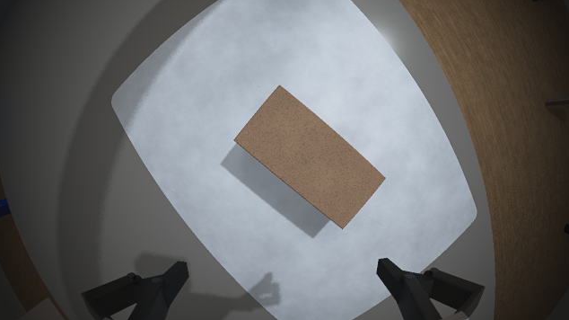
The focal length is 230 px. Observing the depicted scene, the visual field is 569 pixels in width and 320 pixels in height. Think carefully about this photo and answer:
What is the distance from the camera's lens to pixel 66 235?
0.26 metres

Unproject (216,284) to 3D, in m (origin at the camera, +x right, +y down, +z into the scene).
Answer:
(-0.091, 0.167, 0.265)

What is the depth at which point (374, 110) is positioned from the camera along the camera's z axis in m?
0.24

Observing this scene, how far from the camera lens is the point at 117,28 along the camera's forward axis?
0.766 feet

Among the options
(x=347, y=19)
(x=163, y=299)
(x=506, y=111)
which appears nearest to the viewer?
(x=163, y=299)

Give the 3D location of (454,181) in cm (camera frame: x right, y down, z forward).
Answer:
(23.4, 2.9, 25.1)

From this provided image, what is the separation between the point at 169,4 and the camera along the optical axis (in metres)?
0.23

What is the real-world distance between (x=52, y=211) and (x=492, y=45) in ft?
6.65

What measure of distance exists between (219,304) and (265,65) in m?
0.32

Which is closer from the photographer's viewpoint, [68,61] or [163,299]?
[163,299]

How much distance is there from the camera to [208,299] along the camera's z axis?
0.27 metres

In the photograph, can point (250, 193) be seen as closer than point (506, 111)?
Yes

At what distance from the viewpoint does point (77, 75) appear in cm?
23.9

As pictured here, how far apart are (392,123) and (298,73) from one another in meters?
0.12

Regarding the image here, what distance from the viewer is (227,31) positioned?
0.775 feet

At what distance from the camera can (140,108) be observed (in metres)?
0.24

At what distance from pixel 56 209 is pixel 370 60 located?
0.56m

